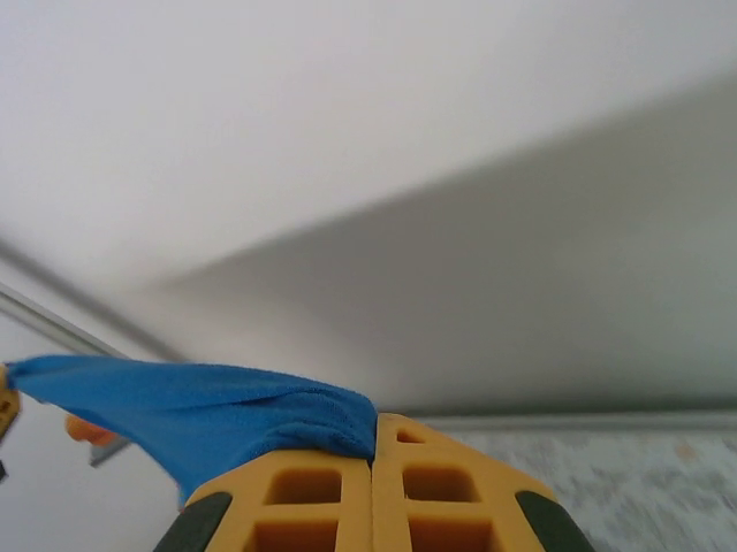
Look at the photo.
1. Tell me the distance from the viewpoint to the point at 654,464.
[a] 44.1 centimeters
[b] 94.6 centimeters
a
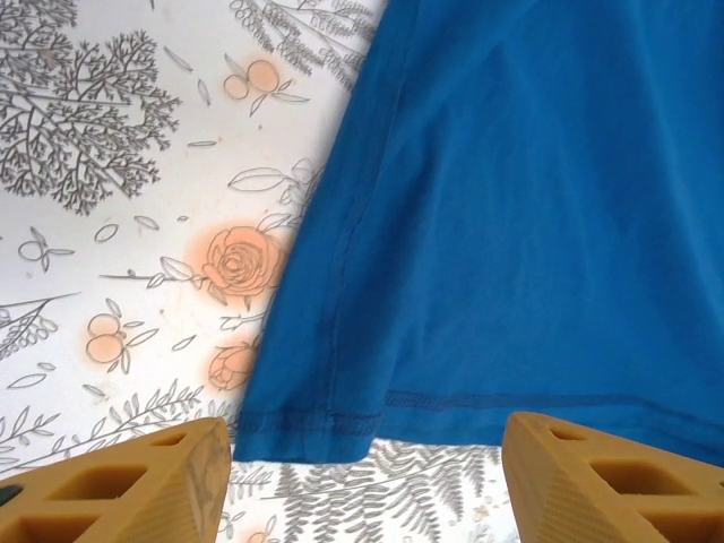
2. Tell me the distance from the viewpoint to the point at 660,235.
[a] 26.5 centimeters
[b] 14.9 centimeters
a
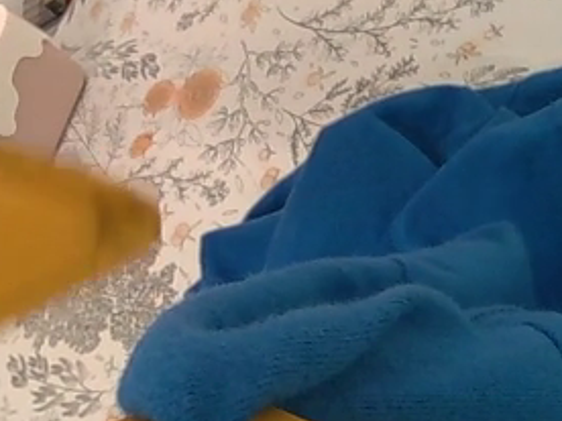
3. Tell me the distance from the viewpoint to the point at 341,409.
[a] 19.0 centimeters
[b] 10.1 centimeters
b
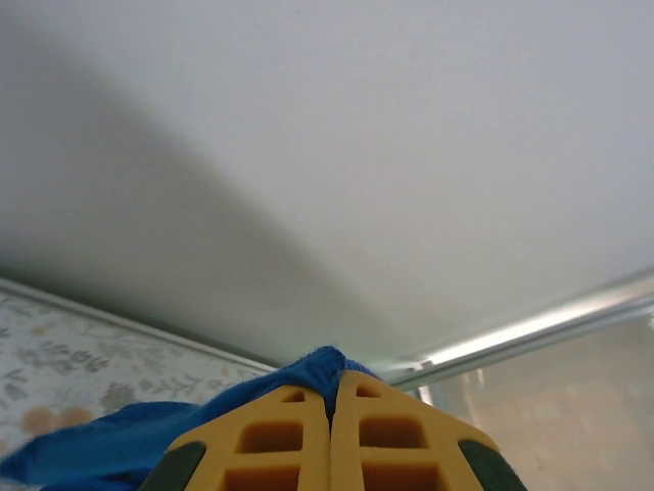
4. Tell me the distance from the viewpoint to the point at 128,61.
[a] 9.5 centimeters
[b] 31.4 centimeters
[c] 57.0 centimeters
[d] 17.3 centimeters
b
